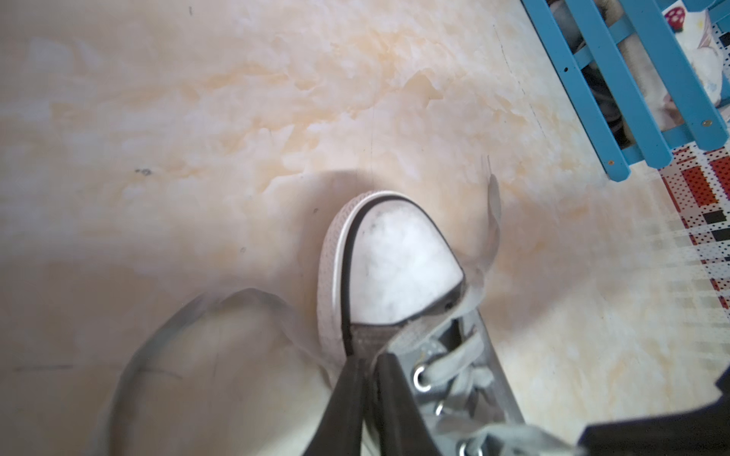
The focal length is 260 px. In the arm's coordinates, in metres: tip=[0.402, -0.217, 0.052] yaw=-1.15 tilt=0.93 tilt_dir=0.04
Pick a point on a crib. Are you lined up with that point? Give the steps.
Crib: pixel (642, 21)
Where the gripper would land if it went straight down: (369, 370)
Offset right in the picture ≈ 0.313 m
Offset up in the picture ≈ 0.315 m
Picture right, in the arm's axes = (cos(yaw), sin(yaw)) = (cos(-1.15), sin(-1.15)) = (0.408, -0.913)
Picture up, in the arm's axes = (-sin(yaw), cos(yaw)) = (0.913, 0.408)
Move = offset right × picture right + offset up × picture up = 0.313 × (0.408, -0.913) + 0.315 × (0.913, 0.408) = (0.415, -0.157) m
New position = tip + move = (0.402, -0.217) + (0.415, -0.157) = (0.817, -0.374) m
Distance to move = √(0.415² + (-0.157)²) = 0.444 m
Lined up (within 0.02 m)? 0.444 ≥ 0.02, so no
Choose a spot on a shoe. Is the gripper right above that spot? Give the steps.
Shoe: pixel (399, 296)
Where the gripper would land if it went straight down: (369, 370)
Offset right in the picture ≈ 0.013 m
Offset up in the picture ≈ 0.025 m
Picture right, in the arm's axes = (cos(yaw), sin(yaw)) = (cos(-1.15), sin(-1.15)) = (0.408, -0.913)
Picture up, in the arm's axes = (-sin(yaw), cos(yaw)) = (0.913, 0.408)
Move = offset right × picture right + offset up × picture up = 0.013 × (0.408, -0.913) + 0.025 × (0.913, 0.408) = (0.028, -0.002) m
New position = tip + move = (0.402, -0.217) + (0.028, -0.002) = (0.430, -0.219) m
Distance to move = √(0.028² + (-0.002)²) = 0.028 m
Lined up (within 0.02 m)? 0.028 ≥ 0.02, so no
